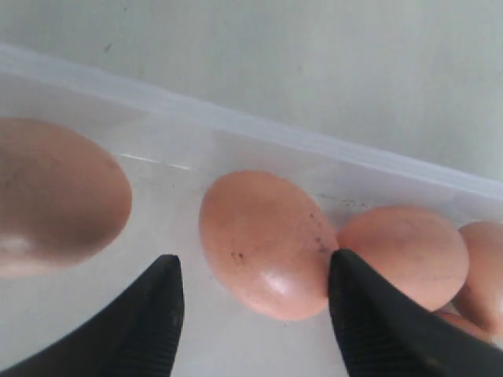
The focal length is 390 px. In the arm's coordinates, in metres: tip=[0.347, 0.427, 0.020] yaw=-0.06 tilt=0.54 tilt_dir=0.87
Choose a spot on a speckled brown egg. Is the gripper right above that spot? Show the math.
Speckled brown egg: at (413, 247)
Spot straight below the gripper: (255, 282)
Gap right in the picture ≈ 0.059 m
Gap up in the picture ≈ 0.010 m
Picture right, in the arm's axes = (cos(yaw), sin(yaw)) = (cos(-0.06), sin(-0.06)) = (0.998, -0.060)
Picture up, in the arm's axes = (-sin(yaw), cos(yaw)) = (0.060, 0.998)
Move = gap right × picture right + gap up × picture up = 0.059 × (0.998, -0.060) + 0.010 × (0.060, 0.998) = (0.059, 0.006) m
New position = tip + move = (0.347, 0.427) + (0.059, 0.006) = (0.406, 0.433) m
Distance to move = √(0.059² + 0.006²) = 0.059 m
Lined up (within 0.02 m)? 0.059 ≥ 0.02, so no
